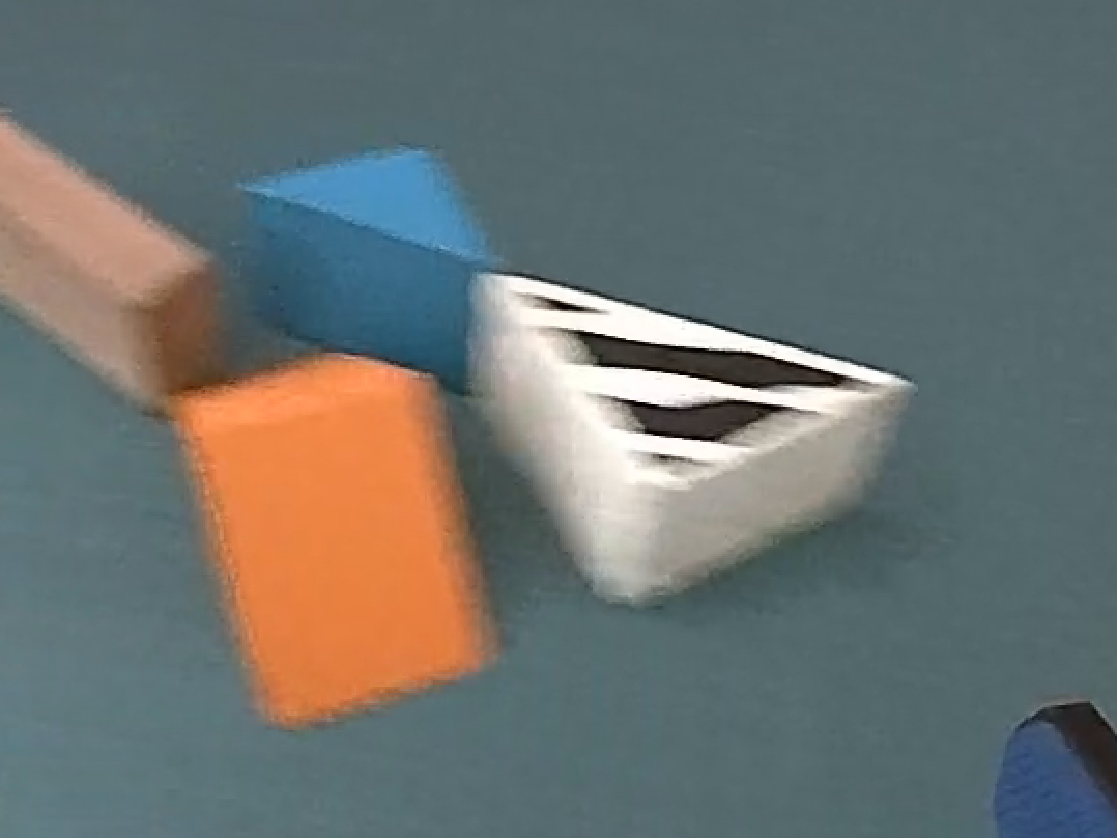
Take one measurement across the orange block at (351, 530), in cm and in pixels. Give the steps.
Physical size ≈ 3.3 cm
Endpoints: (215, 567), (461, 501)
Size in the image = √((461 − 215)² + (567 − 501)²) = 255 px
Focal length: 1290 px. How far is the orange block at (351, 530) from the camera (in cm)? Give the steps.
Depth = focal length × physical size / size in the image = 1290 × 3.3 / 255 = 16.7 cm
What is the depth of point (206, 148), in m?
0.233
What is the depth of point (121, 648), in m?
0.168
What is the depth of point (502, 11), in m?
0.266
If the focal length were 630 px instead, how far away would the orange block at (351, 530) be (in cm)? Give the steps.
Depth = focal length × physical size / size in the image = 630 × 3.3 / 255 = 8.2 cm
